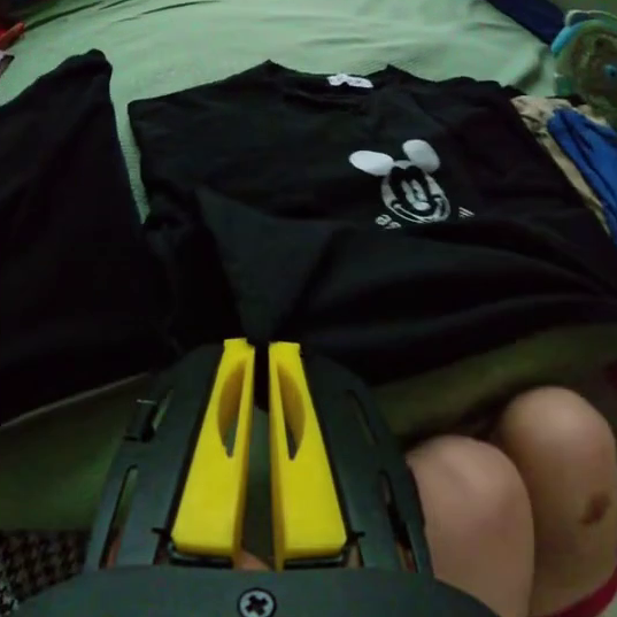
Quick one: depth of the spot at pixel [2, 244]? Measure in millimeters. 153 mm
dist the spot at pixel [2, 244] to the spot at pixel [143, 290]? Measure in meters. 0.108 m
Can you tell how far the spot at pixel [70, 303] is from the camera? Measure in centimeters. 16.9 cm
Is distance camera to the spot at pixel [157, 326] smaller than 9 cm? No
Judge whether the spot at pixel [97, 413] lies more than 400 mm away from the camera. No
